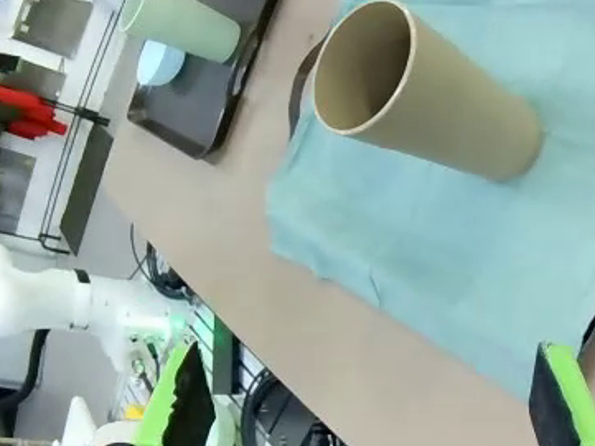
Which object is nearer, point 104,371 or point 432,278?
point 432,278

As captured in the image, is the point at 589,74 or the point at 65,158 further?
the point at 65,158

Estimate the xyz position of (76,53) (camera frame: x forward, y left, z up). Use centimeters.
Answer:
(392.2, 158.0, 116.6)

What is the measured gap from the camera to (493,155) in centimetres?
38.2

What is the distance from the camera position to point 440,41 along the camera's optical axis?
1.060 feet

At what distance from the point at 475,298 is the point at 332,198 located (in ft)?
0.673

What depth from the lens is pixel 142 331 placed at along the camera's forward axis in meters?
1.080

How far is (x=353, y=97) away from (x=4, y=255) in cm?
80.3

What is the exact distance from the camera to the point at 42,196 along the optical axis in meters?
4.076

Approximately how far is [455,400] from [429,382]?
0.098 feet

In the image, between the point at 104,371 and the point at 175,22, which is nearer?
the point at 175,22

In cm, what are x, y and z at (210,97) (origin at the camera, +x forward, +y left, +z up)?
(84.9, 12.9, 18.0)

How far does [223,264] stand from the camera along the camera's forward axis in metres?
0.744

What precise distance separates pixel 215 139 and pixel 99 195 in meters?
3.429

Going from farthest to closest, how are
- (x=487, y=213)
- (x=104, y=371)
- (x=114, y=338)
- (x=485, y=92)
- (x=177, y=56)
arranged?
(x=104, y=371)
(x=114, y=338)
(x=177, y=56)
(x=487, y=213)
(x=485, y=92)

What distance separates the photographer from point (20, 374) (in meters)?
4.251

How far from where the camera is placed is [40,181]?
4.038 meters

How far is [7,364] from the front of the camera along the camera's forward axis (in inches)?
164.35

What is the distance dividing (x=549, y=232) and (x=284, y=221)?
0.954 feet

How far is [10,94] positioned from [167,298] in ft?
10.018

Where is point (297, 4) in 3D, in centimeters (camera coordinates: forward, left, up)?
(72.9, 0.4, 27.8)

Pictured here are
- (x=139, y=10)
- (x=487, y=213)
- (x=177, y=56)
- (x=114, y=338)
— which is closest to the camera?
(x=487, y=213)

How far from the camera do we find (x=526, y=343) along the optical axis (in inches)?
14.54
